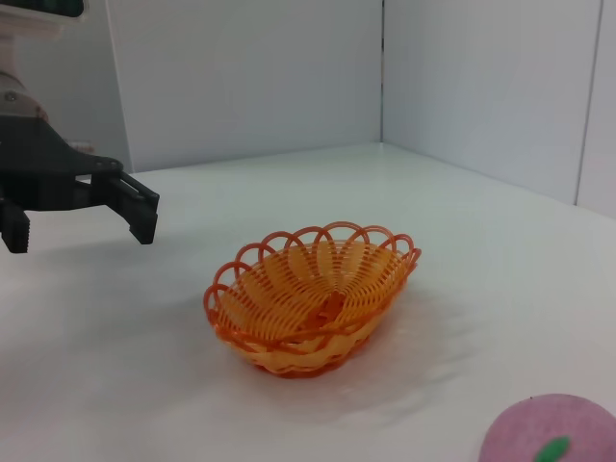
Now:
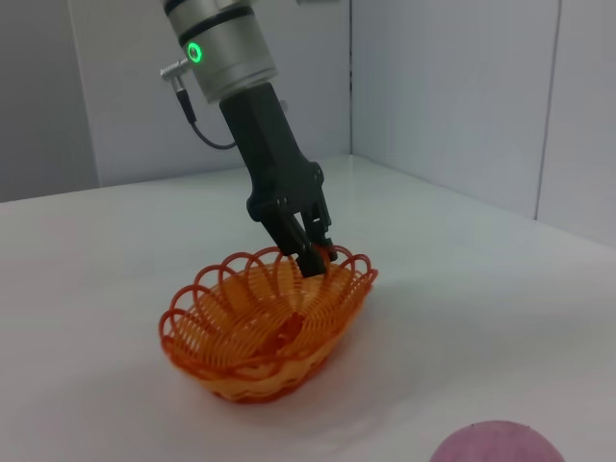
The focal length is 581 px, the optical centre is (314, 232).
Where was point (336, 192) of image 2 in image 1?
[368, 178]
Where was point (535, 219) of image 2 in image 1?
[575, 205]
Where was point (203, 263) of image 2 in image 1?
[242, 242]
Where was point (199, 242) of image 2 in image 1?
[233, 224]
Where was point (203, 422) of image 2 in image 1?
[248, 395]
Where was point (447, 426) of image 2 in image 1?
[496, 404]
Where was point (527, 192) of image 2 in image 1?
[567, 178]
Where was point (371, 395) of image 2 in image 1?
[415, 372]
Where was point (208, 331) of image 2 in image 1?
[250, 307]
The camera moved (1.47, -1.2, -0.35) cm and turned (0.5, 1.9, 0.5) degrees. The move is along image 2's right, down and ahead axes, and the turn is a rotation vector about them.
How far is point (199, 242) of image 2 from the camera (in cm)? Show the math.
Match in image 1: (233, 224)
Lens distortion: small
With the camera's turn undone = (233, 224) rotated by (-0.5, -1.9, -0.5) degrees = (213, 230)
Shift in x = 213 - 199 = 14 px
Pixels from centre = 213 - 314 = -101 px
Depth = (focal length * move right - pixels from centre * move ahead) / shift = (581 * 1.47 - (-101) * (-0.35)) / 14 = (854.07 - 35.35) / 14 = 818.72 / 14 = 58.5 cm
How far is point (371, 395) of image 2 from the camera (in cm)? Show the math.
Match in image 1: (415, 372)
Lens distortion: small
With the camera's turn undone = (415, 372) rotated by (-0.5, -1.9, -0.5) degrees = (397, 376)
Shift in x = 397 - 371 = 26 px
Pixels from centre = 397 - 314 = 83 px
Depth = (focal length * move right - pixels from centre * move ahead) / shift = (581 * 1.47 - 83 * (-0.35)) / 26 = (854.07 - (-29.05)) / 26 = 883.12 / 26 = 34.0 cm
